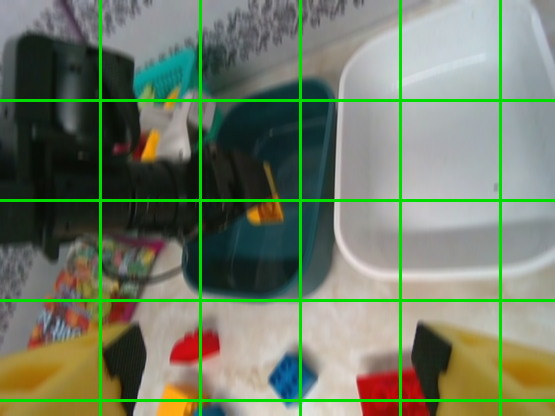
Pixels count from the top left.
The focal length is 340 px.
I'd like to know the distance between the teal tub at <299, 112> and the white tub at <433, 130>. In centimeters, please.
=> 15.8 cm
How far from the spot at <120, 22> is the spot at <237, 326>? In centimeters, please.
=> 44.8 cm
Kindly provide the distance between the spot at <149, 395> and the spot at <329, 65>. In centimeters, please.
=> 48.3 cm
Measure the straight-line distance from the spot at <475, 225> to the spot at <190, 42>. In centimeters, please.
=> 45.0 cm
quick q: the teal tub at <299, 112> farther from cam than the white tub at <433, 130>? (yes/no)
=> yes
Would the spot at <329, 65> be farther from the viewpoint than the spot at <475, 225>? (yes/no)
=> yes
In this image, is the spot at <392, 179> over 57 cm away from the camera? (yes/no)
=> no
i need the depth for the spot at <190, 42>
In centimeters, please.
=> 50.2 cm
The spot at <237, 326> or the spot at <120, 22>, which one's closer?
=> the spot at <237, 326>
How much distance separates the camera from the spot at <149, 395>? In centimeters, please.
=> 41.6 cm
